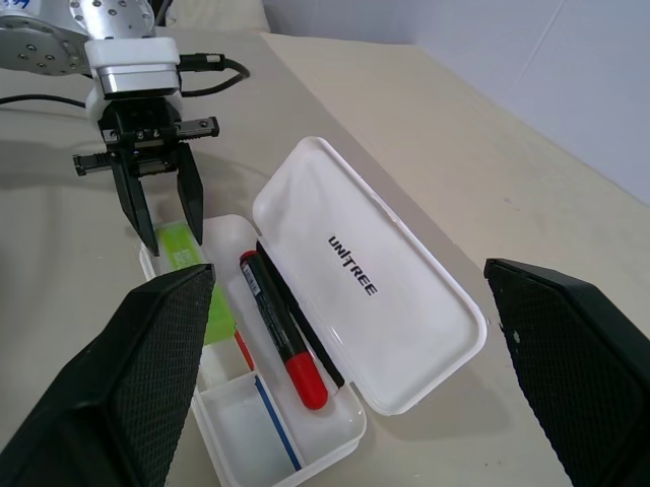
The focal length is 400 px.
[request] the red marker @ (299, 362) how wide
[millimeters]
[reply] 16 millimeters
